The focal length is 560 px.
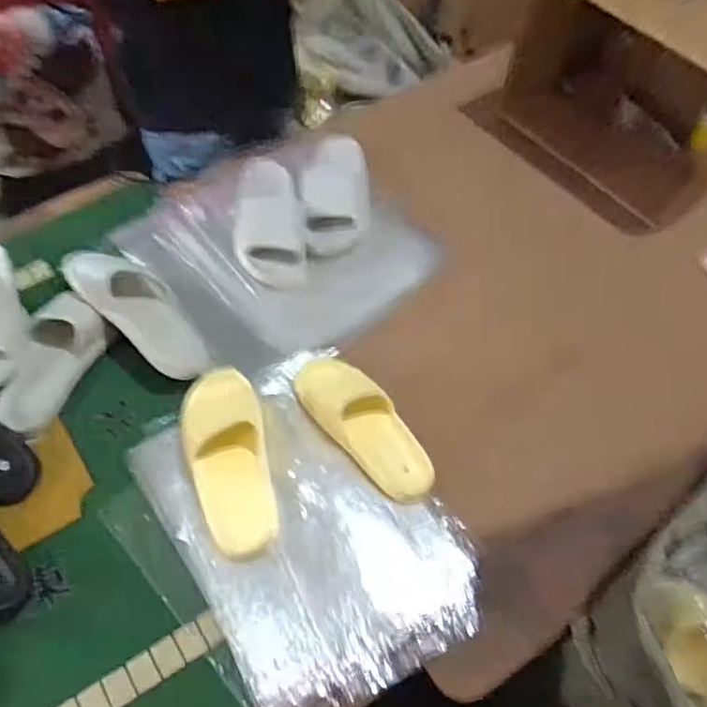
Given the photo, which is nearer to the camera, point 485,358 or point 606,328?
point 606,328

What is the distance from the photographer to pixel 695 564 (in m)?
0.68

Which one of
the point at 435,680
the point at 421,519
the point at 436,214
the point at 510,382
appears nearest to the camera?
the point at 435,680

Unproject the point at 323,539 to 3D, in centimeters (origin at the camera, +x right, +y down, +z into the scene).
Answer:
(-3.8, 23.2, 66.3)

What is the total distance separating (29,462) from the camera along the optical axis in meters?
0.72

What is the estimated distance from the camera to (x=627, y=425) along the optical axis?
2.301 ft

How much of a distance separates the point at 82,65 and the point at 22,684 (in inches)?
49.21

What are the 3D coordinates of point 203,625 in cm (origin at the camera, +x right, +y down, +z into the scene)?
(-17.6, 32.1, 61.1)

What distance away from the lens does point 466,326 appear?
3.022 feet

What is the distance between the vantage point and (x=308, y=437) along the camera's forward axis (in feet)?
2.40

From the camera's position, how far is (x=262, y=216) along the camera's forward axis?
36.04 inches

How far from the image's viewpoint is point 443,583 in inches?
25.21

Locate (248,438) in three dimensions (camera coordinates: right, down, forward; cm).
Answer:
(-13.4, 11.3, 70.6)

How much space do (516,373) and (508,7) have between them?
126.2 centimetres

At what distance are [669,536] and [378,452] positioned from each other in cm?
34.4

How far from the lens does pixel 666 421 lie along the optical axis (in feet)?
2.15

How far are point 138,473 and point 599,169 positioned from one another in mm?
939

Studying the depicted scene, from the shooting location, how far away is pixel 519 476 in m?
0.84

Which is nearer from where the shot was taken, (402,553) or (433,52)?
(402,553)

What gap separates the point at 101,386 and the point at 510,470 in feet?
2.02

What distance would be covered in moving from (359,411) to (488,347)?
27.6 centimetres

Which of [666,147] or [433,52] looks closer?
[666,147]

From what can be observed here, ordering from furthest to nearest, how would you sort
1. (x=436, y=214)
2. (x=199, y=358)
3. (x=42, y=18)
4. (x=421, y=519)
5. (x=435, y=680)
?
(x=42, y=18) > (x=436, y=214) > (x=199, y=358) > (x=421, y=519) > (x=435, y=680)
